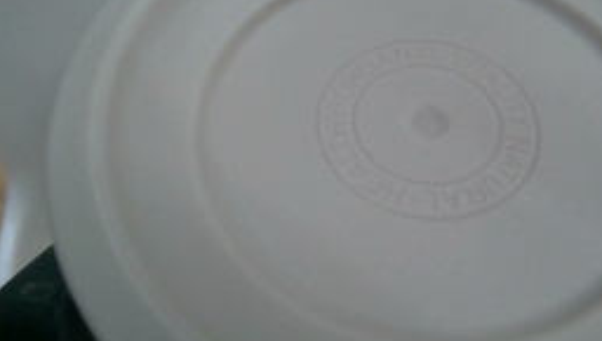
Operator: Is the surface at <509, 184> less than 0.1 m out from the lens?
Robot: Yes
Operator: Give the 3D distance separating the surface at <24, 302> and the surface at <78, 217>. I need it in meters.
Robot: My estimate is 0.012 m.
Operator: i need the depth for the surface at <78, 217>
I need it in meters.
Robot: 0.069 m.
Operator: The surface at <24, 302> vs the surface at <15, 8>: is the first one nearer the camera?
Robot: Yes
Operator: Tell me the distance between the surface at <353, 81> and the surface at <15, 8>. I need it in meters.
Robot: It's about 0.175 m.
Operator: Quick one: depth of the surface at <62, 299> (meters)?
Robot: Estimated at 0.065 m.
